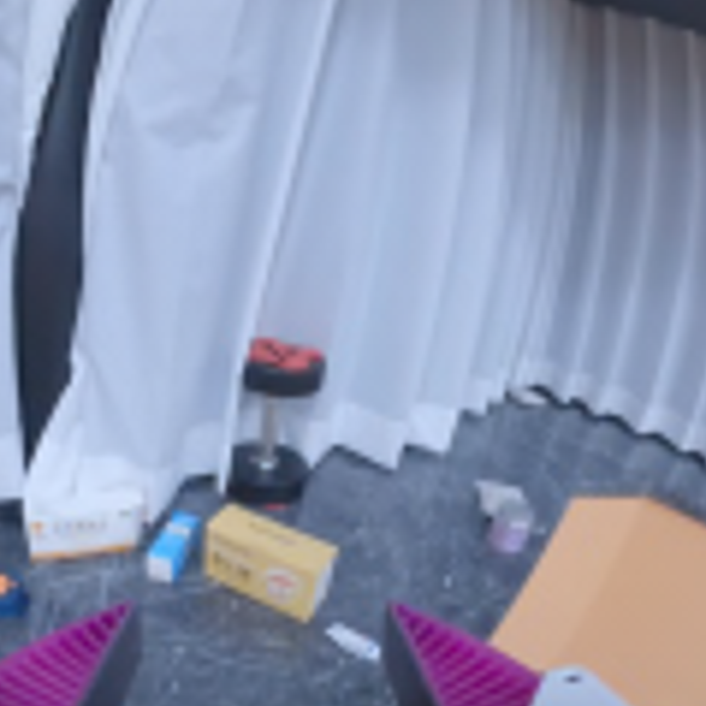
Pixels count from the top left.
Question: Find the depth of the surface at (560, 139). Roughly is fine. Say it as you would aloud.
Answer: one hundred fifty-five centimetres

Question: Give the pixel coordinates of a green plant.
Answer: no green plant visible

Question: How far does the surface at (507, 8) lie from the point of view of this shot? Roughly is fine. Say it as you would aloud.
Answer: eighty-nine centimetres

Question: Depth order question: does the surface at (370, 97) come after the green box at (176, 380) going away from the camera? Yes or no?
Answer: not in view

